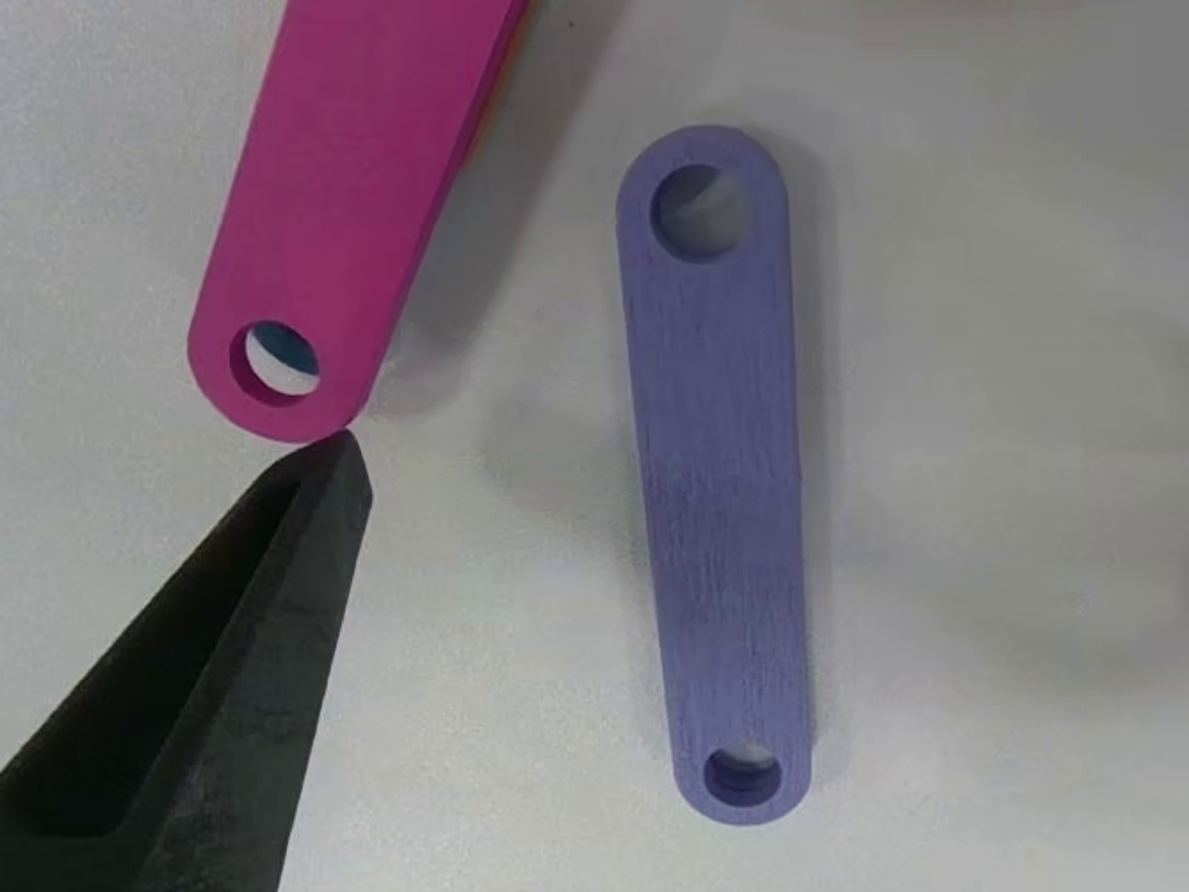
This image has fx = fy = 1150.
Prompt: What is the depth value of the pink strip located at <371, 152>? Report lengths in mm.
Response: 114 millimeters

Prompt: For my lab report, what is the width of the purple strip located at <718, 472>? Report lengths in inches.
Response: 0.7 inches

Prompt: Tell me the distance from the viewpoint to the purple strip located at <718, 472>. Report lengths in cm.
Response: 13.4 centimeters

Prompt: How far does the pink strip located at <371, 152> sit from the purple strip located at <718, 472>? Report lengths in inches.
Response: 2.0 inches

